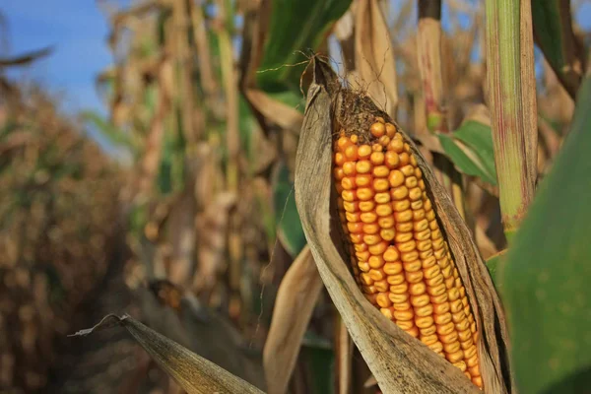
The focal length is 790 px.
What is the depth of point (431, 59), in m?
0.546
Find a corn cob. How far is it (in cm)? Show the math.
Pixel: (402, 244)
Edge pixels: (349, 130), (479, 386)
Size in pixels = √((479 - 349)² + (386 - 130)²) = 287 px
Physical size ≈ 15.5 cm
Distance = focal length × physical size / size in pixels = 790 × 15.5 / 287 = 42.7 cm
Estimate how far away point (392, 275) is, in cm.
42.5
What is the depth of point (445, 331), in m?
0.433
